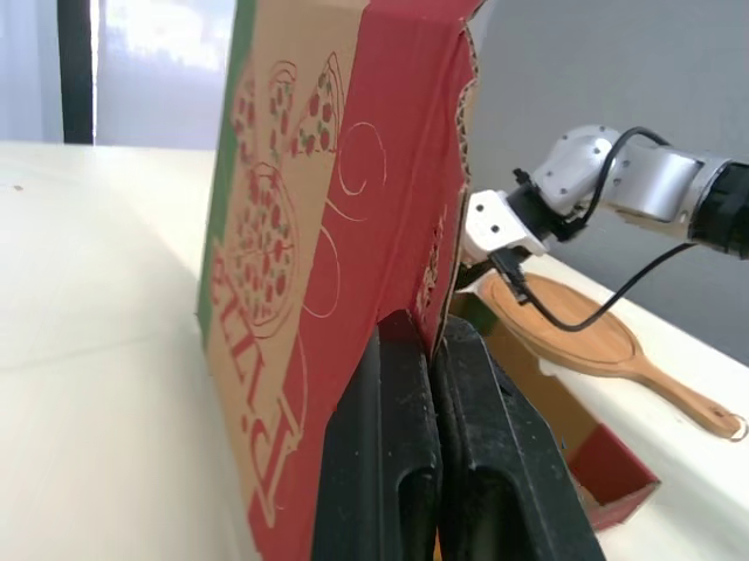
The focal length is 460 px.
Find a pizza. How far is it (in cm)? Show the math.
Location: (261, 265)
Endpoints: (262, 164), (262, 337)
Span in the image = 337 - 164 = 173 px
Physical span ≈ 7.5 cm
Distance = focal length × physical span / span in the image = 460 × 7.5 / 173 = 19.9 cm
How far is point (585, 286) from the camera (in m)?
0.65
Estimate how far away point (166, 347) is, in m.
0.33
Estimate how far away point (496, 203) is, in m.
0.35
